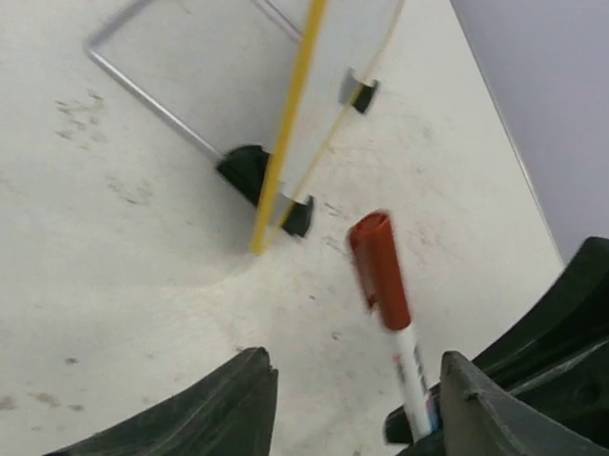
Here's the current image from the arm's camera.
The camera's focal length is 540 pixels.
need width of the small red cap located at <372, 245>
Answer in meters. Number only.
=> 0.013
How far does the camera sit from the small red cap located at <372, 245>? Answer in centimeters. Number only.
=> 15.9
